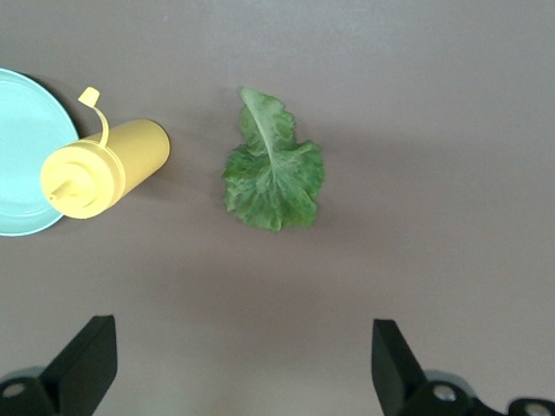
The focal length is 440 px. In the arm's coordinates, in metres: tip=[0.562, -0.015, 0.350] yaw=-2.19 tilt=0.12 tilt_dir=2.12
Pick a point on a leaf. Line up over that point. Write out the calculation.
Leaf: at (272, 177)
Spot straight below the gripper: (277, 158)
Error right in the image ~ -0.007 m
Error up in the image ~ -0.022 m
Image right, in the arm's axes = (cos(yaw), sin(yaw)) = (cos(-2.19), sin(-2.19)) = (-0.580, -0.814)
Image up, in the arm's axes = (-sin(yaw), cos(yaw)) = (0.814, -0.580)
Move = error right * image right + error up * image up = -0.007 * (-0.580, -0.814) + (-0.022) * (0.814, -0.580) = (-0.014, 0.018) m
Goal = tip + move = (0.562, -0.015) + (-0.014, 0.018) = (0.548, 0.003) m
Distance to move = sqrt((-0.014)**2 + 0.018**2) = 0.023 m
Lined up to begin with (within 0.02 m)? 0.023 >= 0.02, so no
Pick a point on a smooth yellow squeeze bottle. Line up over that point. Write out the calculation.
Smooth yellow squeeze bottle: at (89, 174)
Spot straight below the gripper: (277, 158)
Error right in the image ~ -0.144 m
Error up in the image ~ 0.018 m (measured parallel to the ground, though from here the point appears below the landing spot)
Image right, in the arm's axes = (cos(yaw), sin(yaw)) = (cos(-2.19), sin(-2.19)) = (-0.580, -0.814)
Image up, in the arm's axes = (-sin(yaw), cos(yaw)) = (0.814, -0.580)
Move = error right * image right + error up * image up = -0.144 * (-0.580, -0.814) + 0.018 * (0.814, -0.580) = (0.098, 0.107) m
Goal = tip + move = (0.562, -0.015) + (0.098, 0.107) = (0.660, 0.092) m
Distance to move = sqrt(0.098**2 + 0.107**2) = 0.145 m
Lined up to begin with (within 0.02 m)? 0.145 >= 0.02, so no
